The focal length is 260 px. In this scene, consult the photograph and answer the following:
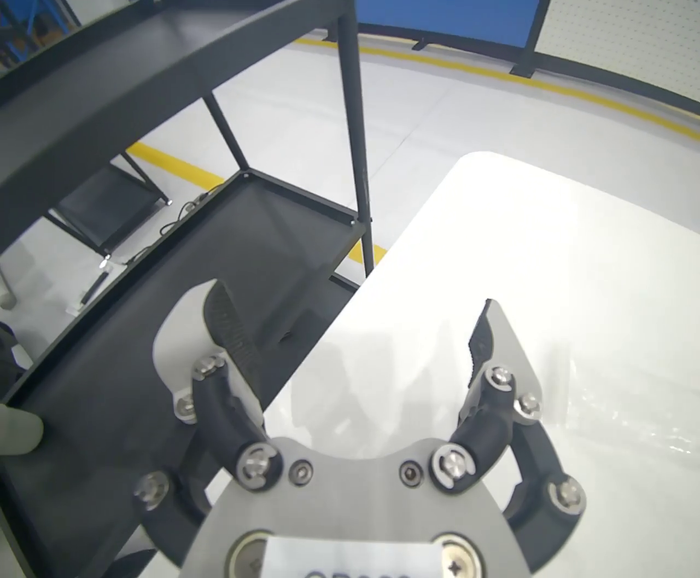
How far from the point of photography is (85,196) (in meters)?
1.287

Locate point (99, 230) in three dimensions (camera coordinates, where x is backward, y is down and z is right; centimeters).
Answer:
(-115.9, -27.6, -121.1)

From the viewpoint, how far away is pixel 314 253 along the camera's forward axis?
526 mm

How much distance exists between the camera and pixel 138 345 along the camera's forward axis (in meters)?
0.474

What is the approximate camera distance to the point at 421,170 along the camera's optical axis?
1.206 meters

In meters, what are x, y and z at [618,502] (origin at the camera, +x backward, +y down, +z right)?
(-0.124, 0.118, 0.144)

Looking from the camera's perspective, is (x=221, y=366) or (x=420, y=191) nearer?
(x=221, y=366)

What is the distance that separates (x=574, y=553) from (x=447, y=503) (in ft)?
0.469

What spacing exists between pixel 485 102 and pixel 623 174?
802 mm

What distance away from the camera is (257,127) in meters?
1.459

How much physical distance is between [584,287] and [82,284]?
1658mm

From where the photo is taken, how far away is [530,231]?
8.22 inches

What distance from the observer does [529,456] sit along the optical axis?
0.073 meters

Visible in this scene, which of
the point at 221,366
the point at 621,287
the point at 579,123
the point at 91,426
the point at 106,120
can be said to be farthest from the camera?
the point at 579,123

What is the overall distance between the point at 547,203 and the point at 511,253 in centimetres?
6.6

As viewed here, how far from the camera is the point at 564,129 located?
50.59 inches

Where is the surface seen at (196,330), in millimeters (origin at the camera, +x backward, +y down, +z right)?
(-84, 14, -52)

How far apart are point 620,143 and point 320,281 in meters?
1.772

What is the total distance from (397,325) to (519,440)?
0.111 meters

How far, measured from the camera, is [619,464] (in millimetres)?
133

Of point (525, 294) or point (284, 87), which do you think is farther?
point (284, 87)

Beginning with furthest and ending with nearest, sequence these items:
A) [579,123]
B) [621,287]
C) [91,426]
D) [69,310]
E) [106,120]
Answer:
[579,123], [69,310], [91,426], [621,287], [106,120]

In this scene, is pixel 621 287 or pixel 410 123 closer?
pixel 621 287
